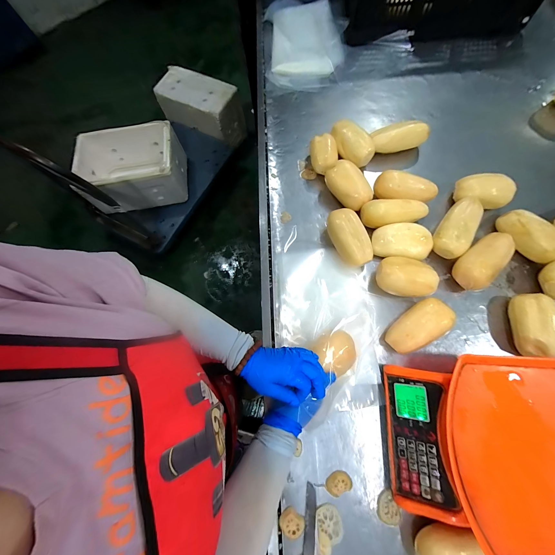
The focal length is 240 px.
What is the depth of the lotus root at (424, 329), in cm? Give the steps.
Endpoints: (392, 348), (447, 305)
Real span ≈ 14.9 cm
Span in the image = √((447 − 392)² + (348 − 305)²) = 70 px
Distance = focal length × real span ÷ span in the image = 240 × 14.9 ÷ 70 = 51.1 cm
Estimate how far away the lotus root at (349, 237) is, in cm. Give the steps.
Endpoints: (334, 210), (364, 264)
Real span ≈ 15.1 cm
Span in the image = √((364 − 334)² + (264 − 210)²) = 62 px
Distance = focal length × real span ÷ span in the image = 240 × 15.1 ÷ 62 = 58.5 cm
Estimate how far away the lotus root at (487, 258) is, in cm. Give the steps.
Endpoints: (510, 235), (459, 286)
Real span ≈ 16.4 cm
Span in the image = √((510 − 459)² + (286 − 235)²) = 72 px
Distance = focal length × real span ÷ span in the image = 240 × 16.4 ÷ 72 = 54.7 cm
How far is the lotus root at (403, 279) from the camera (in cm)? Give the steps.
Endpoints: (375, 272), (439, 283)
Real span ≈ 14.8 cm
Span in the image = √((439 − 375)² + (283 − 272)²) = 65 px
Distance = focal length × real span ÷ span in the image = 240 × 14.8 ÷ 65 = 54.6 cm
